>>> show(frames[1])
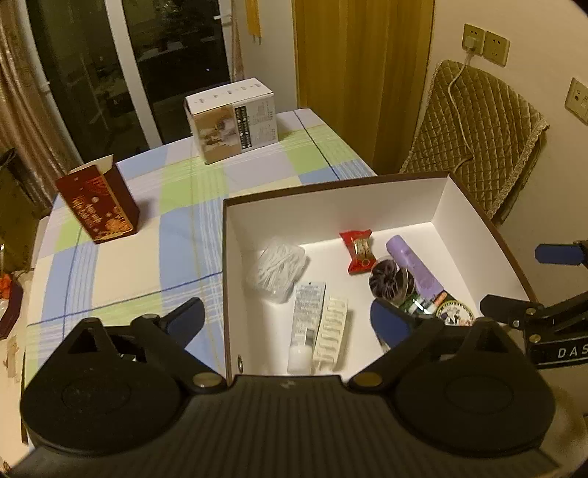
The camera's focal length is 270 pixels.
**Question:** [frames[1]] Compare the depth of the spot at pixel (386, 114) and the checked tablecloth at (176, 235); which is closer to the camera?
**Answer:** checked tablecloth at (176, 235)

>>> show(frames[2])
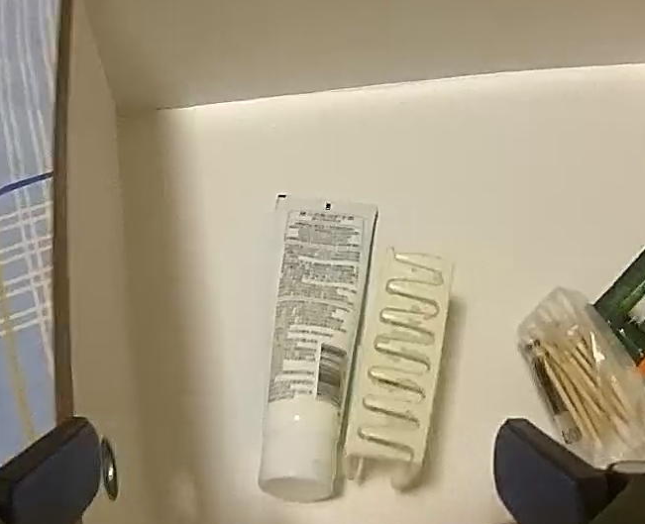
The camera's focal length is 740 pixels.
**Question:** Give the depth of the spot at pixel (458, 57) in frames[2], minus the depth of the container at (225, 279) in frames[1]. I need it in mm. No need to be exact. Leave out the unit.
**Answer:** 95

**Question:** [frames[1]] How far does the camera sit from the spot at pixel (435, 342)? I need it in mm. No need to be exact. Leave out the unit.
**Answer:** 77

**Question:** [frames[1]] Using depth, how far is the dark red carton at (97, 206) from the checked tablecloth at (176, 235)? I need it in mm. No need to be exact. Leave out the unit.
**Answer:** 162

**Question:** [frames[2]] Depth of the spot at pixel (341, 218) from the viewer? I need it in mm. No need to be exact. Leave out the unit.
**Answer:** 333

